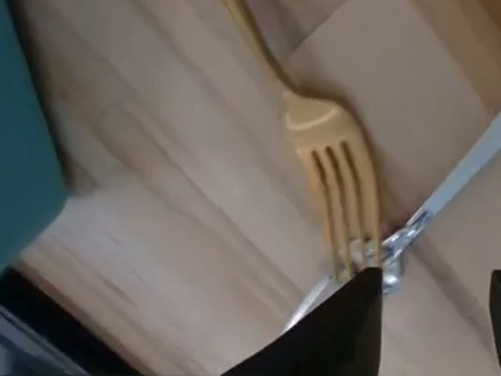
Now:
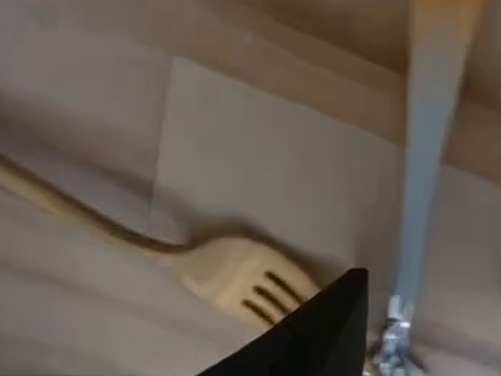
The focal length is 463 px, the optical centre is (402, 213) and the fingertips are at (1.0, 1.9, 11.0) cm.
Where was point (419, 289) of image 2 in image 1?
[436, 214]
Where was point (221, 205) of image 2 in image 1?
[341, 77]
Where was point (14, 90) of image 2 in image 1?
out of view
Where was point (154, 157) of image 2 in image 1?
[322, 20]
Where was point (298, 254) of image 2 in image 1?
[371, 140]
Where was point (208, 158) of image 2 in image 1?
[357, 43]
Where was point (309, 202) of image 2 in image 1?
[403, 111]
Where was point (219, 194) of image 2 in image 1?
[348, 70]
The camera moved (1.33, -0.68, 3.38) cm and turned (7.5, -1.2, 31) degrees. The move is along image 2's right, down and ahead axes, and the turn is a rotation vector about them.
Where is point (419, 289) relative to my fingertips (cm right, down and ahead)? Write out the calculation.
Match in image 1: (436, 214)
Lens distortion: small
With the camera's turn undone = (436, 214) rotated by (-7.5, 1.2, -31) degrees = (457, 252)
Disparity in x = 457 − 419 = 38 px
Pixels from centre = 457 − 402 = 55 px
Depth = (focal length × move right − pixels from centre × move ahead) / disparity = (463 × 1.33 − 55 × 3.38) / 38 = (615.79 − 185.9) / 38 = 429.89 / 38 = 11.3 cm
Right of the camera = (x − centre x) × depth / focal length = (419 − 402) × 11.3 / 463 = 0.4 cm
Down from the camera = (y − centre y) × depth / focal length = (289 − 213) × 11.3 / 463 = 1.9 cm
From the fingertips = (right, down, depth) − fingertips = (0.4, 1.9, 11.3) − (1.0, 1.9, 11.0) = (-0.6, 0.0, 0.3) cm
Would the fingertips close on that exact spot? yes
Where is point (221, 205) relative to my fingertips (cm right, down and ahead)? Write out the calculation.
Match in image 1: (341, 77)
Lens distortion: small
With the camera's turn undone = (341, 77) rotated by (-7.5, 1.2, -31) degrees = (308, 185)
Disparity in x = 308 − 221 = 87 px
Pixels from centre = 308 − 402 = -94 px
Depth = (focal length × move right − pixels from centre × move ahead) / disparity = (463 × 1.33 − (-94) × 3.38) / 87 = (615.79 − (-317.72)) / 87 = 933.51 / 87 = 10.7 cm
Right of the camera = (x − centre x) × depth / focal length = (221 − 402) × 10.7 / 463 = -4.2 cm
Down from the camera = (y − centre y) × depth / focal length = (205 − 213) × 10.7 / 463 = -0.2 cm
From the fingertips = (right, down, depth) − fingertips = (-4.2, -0.2, 10.7) − (1.0, 1.9, 11.0) = (-5.2, -2.1, -0.3) cm
Would the fingertips close on that exact spot? no
